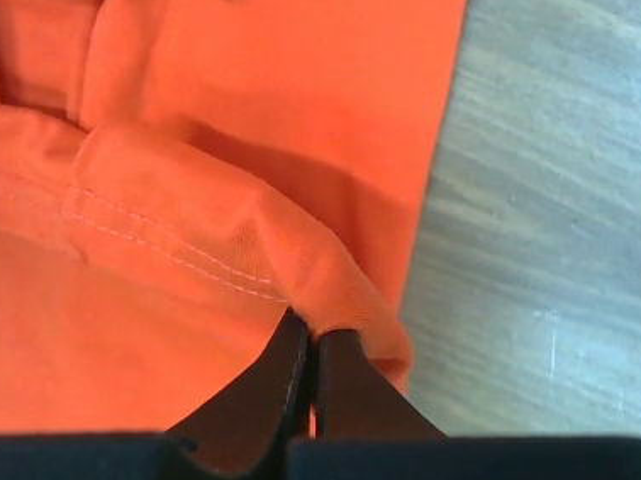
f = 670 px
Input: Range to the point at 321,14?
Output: 17.8 centimetres
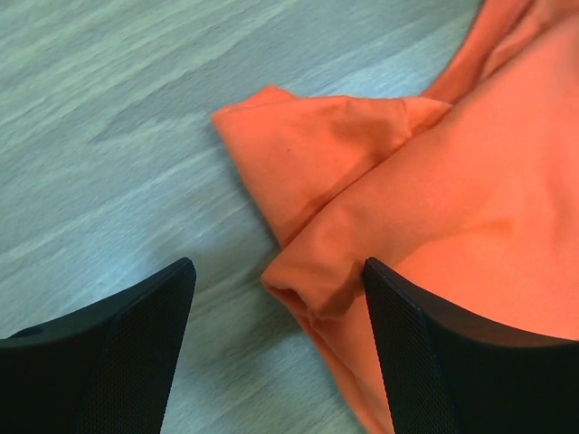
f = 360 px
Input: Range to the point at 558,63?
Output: 16.7 centimetres
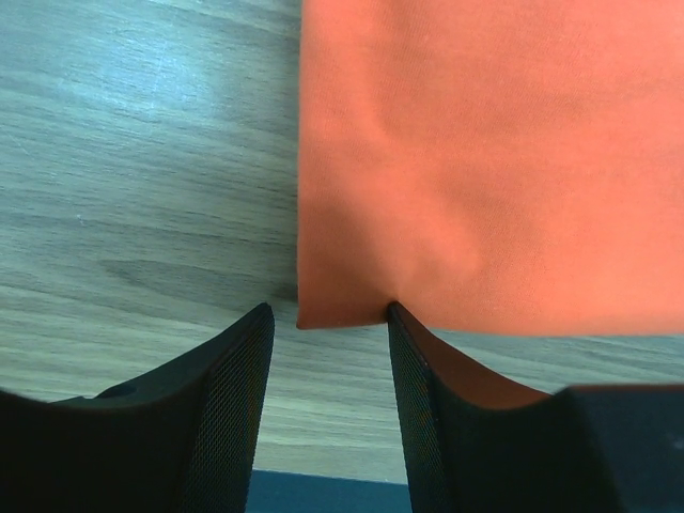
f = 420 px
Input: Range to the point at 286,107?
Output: 11.3 centimetres
